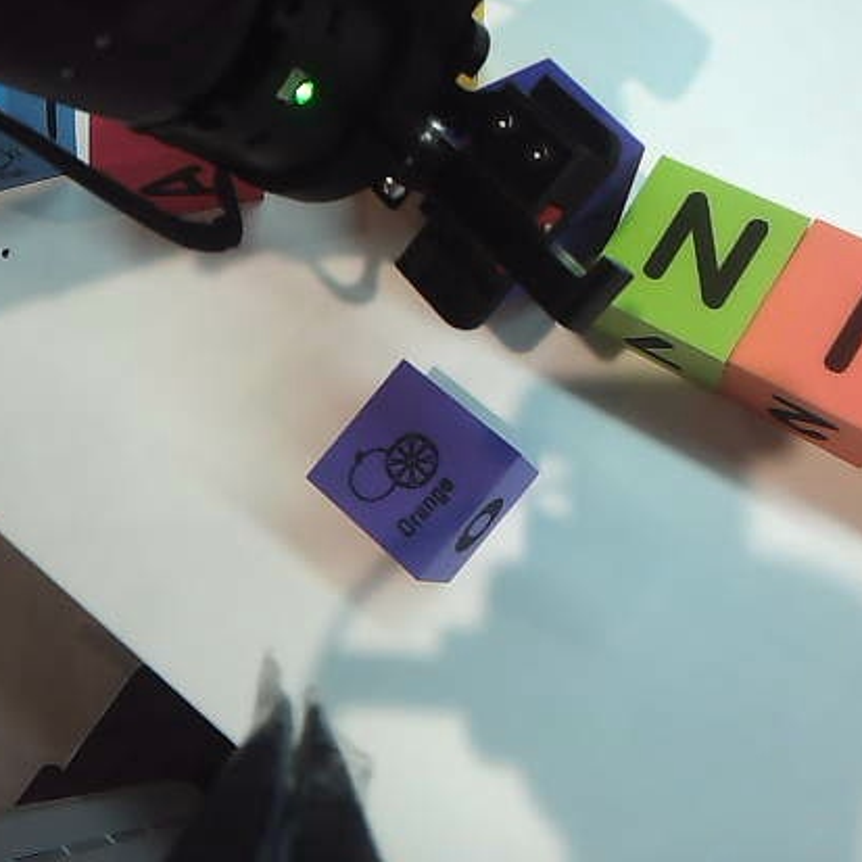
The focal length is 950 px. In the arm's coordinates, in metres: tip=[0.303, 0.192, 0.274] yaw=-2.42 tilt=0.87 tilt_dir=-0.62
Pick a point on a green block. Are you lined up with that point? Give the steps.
Green block: pixel (702, 245)
Spot straight below the gripper: (548, 667)
Gap right in the image ≈ 0.057 m
Gap up in the image ≈ 0.130 m
Image right, in the arm's axes = (cos(yaw), sin(yaw)) = (cos(-2.42), sin(-2.42)) = (-0.751, -0.661)
Image up, in the arm's axes = (-sin(yaw), cos(yaw)) = (0.661, -0.751)
Move = gap right × image right + gap up × image up = 0.057 × (-0.751, -0.661) + 0.130 × (0.661, -0.751) = (0.043, -0.135) m
Goal = tip + move = (0.303, 0.192) + (0.043, -0.135) = (0.346, 0.057) m
Length of the move = √(0.043² + (-0.135)²) = 0.142 m
Lined up (within 0.02 m)? 0.142 ≥ 0.02, so no
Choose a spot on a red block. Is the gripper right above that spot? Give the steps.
Red block: pixel (174, 178)
Spot straight below the gripper: (548, 667)
Gap right in the image ≈ -0.141 m
Gap up in the image ≈ 0.182 m
Image right, in the arm's axes = (cos(yaw), sin(yaw)) = (cos(-2.42), sin(-2.42)) = (-0.751, -0.661)
Image up, in the arm's axes = (-sin(yaw), cos(yaw)) = (0.661, -0.751)
Move = gap right × image right + gap up × image up = -0.141 × (-0.751, -0.661) + 0.182 × (0.661, -0.751) = (0.226, -0.043) m
Goal = tip + move = (0.303, 0.192) + (0.226, -0.043) = (0.529, 0.149) m
Length of the move = √(0.226² + (-0.043)²) = 0.230 m
Lined up (within 0.02 m)? 0.230 ≥ 0.02, so no
